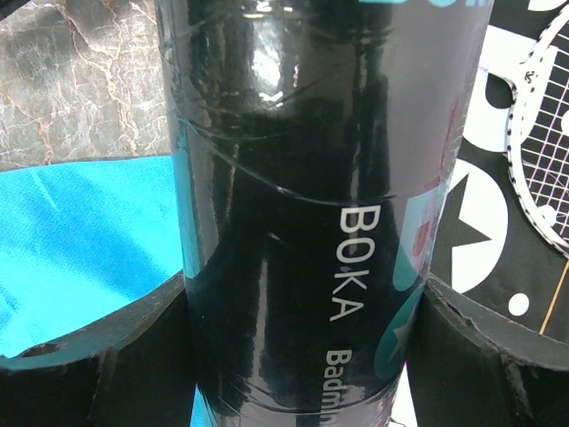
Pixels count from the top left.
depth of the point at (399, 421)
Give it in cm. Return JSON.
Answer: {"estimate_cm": 29}
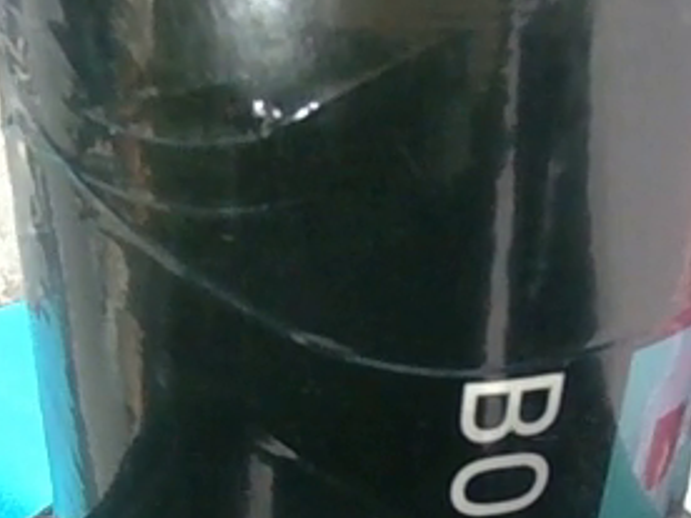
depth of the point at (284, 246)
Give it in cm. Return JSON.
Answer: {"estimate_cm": 7}
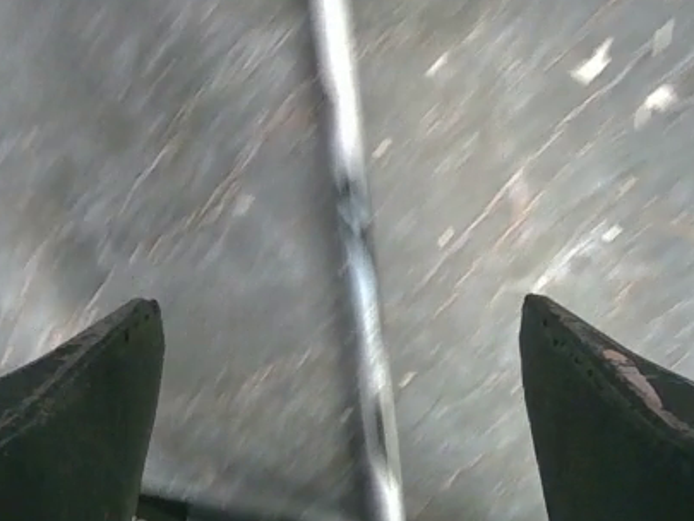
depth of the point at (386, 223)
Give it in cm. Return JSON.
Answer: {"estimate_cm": 21}
